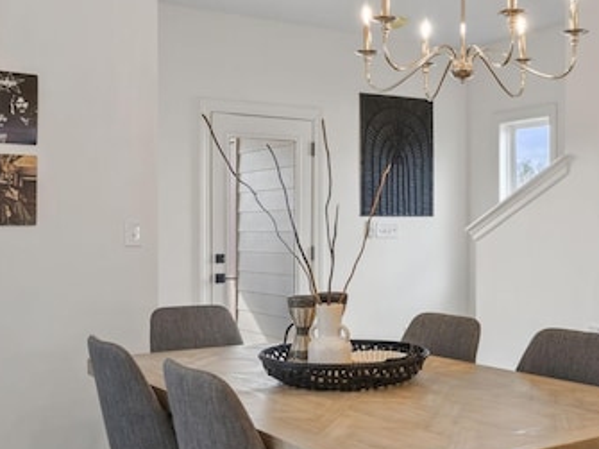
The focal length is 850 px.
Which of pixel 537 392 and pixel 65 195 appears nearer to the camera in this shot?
pixel 537 392

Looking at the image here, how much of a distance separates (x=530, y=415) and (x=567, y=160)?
283cm

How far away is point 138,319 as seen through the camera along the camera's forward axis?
13.3 ft

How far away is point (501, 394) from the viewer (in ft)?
7.55

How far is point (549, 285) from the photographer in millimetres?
4693

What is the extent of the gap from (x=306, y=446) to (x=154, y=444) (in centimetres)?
70

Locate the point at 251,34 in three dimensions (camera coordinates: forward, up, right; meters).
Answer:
(6.12, 1.33, -0.33)

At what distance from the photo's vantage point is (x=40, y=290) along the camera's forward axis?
385 centimetres

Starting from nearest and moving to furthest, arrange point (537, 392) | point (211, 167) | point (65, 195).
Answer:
point (537, 392), point (65, 195), point (211, 167)

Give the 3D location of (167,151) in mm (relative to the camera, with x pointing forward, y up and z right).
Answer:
(5829, 484, -868)

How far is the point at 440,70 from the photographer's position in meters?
6.87

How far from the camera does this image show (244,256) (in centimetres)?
603

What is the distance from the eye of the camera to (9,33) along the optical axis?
3.82 m

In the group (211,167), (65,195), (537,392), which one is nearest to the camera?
(537,392)

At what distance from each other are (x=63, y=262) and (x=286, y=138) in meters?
2.66

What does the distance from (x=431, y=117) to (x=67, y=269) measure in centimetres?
385

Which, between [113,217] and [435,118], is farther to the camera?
[435,118]

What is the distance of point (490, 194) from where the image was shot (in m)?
6.89

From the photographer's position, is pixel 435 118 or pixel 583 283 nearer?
pixel 583 283

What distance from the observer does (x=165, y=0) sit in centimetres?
575

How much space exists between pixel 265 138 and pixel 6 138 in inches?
102

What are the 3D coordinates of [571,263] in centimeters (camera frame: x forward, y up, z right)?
(455, -21, 149)

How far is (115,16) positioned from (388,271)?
3310 mm
